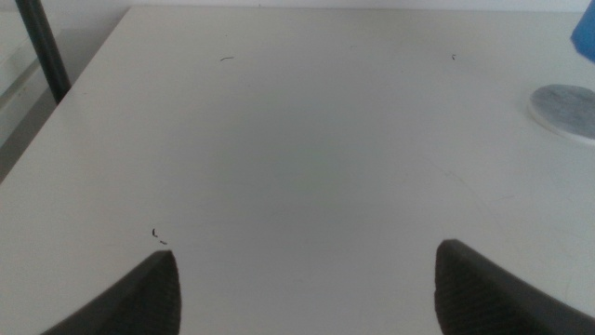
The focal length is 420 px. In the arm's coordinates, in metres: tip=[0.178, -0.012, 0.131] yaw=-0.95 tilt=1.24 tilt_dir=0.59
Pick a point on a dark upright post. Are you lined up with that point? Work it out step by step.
Dark upright post: pixel (42, 46)
Going straight down, the gripper lands: below the image
Error right in the image ≈ -0.219 m
Error up in the image ≈ 0.285 m
Image right, in the arm's axes = (cos(yaw), sin(yaw)) = (cos(-0.95), sin(-0.95)) = (0.582, -0.813)
Image up, in the arm's axes = (-sin(yaw), cos(yaw)) = (0.813, 0.582)
Move = error right * image right + error up * image up = -0.219 * (0.582, -0.813) + 0.285 * (0.813, 0.582) = (0.104, 0.344) m
Target = tip + move = (0.178, -0.012) + (0.104, 0.344) = (0.282, 0.332) m
Distance to move = sqrt(0.104^2 + 0.344^2) = 0.359 m
Lined up (within 0.02 m)? 0.359 >= 0.02, so no
